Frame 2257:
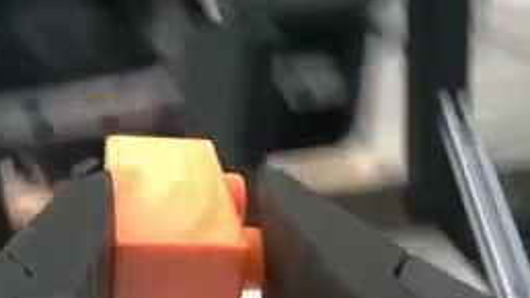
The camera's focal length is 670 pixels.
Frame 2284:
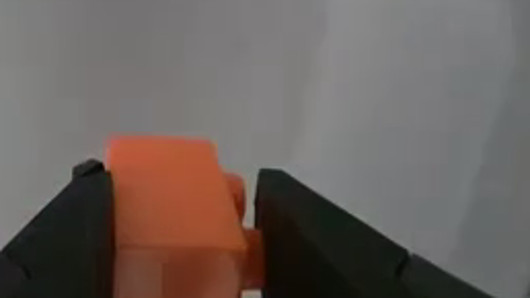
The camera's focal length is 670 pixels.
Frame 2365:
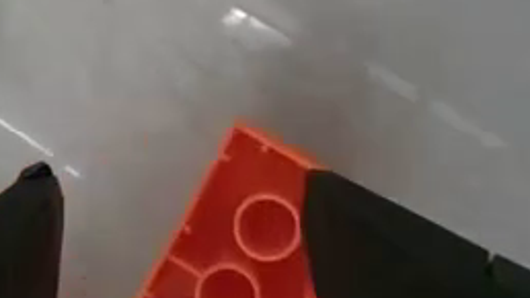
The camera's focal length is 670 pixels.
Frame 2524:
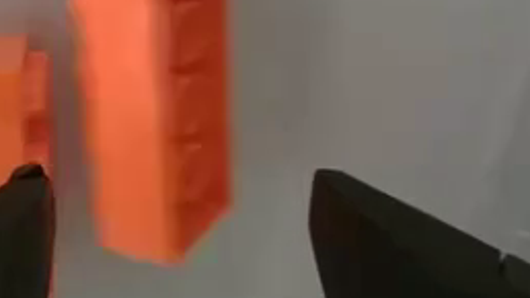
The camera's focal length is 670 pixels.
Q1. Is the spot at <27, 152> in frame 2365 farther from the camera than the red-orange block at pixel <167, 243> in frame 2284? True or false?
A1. true

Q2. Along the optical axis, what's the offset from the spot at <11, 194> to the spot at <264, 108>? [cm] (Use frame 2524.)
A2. 8.4 cm

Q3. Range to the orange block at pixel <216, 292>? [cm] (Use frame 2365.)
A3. 13.2 cm

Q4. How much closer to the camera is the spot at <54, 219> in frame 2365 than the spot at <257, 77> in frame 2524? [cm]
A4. 7.9 cm

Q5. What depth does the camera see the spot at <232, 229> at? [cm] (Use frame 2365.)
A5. 13.2 cm

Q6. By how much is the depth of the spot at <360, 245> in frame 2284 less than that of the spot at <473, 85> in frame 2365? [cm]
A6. 6.8 cm

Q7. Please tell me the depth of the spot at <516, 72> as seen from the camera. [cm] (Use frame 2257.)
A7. 324.8 cm

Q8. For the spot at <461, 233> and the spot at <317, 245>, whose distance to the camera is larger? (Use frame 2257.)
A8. the spot at <461, 233>

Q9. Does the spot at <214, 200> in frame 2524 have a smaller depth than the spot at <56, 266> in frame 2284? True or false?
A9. false

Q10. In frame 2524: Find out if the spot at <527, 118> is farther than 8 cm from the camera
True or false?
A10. true

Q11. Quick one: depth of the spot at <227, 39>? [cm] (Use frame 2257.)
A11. 17.8 cm

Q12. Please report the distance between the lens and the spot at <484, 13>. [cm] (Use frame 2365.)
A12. 14.8 cm

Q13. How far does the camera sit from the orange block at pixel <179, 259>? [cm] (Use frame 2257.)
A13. 9.1 cm

